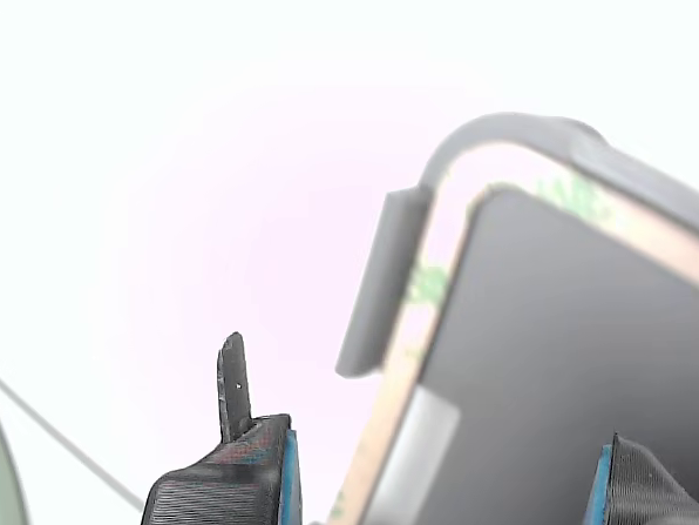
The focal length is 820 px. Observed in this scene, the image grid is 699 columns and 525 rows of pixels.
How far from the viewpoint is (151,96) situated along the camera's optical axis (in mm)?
326

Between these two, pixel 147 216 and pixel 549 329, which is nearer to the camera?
pixel 549 329

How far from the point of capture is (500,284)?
0.741ft

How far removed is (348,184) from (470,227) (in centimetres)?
7.2

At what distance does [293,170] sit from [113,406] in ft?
0.51

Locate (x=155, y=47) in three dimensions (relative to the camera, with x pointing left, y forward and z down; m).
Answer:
(0.082, 0.320, -0.091)

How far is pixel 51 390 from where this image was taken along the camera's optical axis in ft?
1.28

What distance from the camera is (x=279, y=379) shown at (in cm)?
31.5

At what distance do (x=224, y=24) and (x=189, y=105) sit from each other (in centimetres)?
3.7

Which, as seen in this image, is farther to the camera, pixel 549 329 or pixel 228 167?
pixel 228 167

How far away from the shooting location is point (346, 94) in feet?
0.93

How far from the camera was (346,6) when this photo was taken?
277 millimetres

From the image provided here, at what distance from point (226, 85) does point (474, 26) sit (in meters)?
0.10

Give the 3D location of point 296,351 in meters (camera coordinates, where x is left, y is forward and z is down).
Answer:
(0.020, 0.309, 0.034)

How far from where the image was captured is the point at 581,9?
24.0 cm

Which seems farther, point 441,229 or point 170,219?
point 170,219

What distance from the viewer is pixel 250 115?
305 mm

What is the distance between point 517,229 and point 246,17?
0.472ft

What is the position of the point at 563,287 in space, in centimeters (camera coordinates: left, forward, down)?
(-5.9, 21.8, 0.7)

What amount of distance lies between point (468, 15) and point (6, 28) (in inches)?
9.72

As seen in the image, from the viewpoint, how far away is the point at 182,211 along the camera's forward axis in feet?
1.07
